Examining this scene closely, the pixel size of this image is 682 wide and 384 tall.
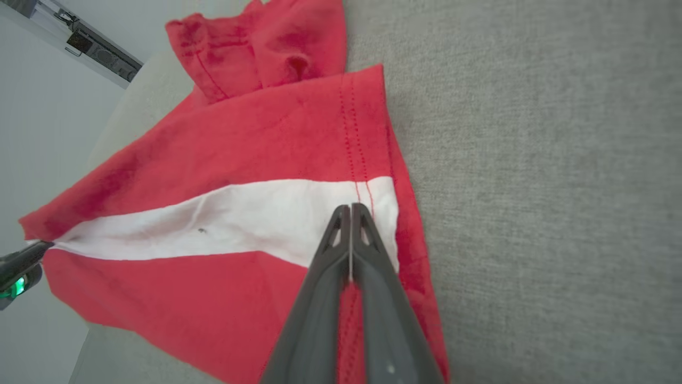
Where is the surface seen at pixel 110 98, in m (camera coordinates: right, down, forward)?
(-0.761, -0.304, 0.843)

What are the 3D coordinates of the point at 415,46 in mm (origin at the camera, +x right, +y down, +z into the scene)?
(43, -82, 150)

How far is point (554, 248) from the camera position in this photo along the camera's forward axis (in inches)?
3.48

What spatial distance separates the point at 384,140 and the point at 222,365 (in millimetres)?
133

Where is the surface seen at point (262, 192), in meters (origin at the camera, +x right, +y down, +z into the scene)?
(-0.039, 0.001, 0.132)

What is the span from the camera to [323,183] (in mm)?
121

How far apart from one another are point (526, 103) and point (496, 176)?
35 millimetres

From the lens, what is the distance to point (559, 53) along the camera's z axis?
0.361ft

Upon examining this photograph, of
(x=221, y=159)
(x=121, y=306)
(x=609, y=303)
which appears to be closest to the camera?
(x=609, y=303)

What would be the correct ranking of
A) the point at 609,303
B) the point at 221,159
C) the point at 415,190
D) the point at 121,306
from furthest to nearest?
the point at 121,306
the point at 221,159
the point at 415,190
the point at 609,303

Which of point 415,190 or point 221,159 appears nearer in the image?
point 415,190

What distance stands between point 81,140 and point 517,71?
3.689 feet

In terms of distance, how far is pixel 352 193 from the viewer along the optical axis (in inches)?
4.60

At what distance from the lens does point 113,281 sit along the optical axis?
0.18 m

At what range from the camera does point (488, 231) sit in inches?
3.93

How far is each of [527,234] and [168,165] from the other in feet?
0.59

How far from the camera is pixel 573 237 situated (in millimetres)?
87

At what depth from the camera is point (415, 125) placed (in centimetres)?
13.0

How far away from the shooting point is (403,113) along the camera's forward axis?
13.6 centimetres

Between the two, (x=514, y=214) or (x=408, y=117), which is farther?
(x=408, y=117)

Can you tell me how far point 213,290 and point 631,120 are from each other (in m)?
0.20

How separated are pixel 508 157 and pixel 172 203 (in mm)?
174

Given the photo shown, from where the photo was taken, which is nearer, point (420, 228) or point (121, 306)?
point (420, 228)
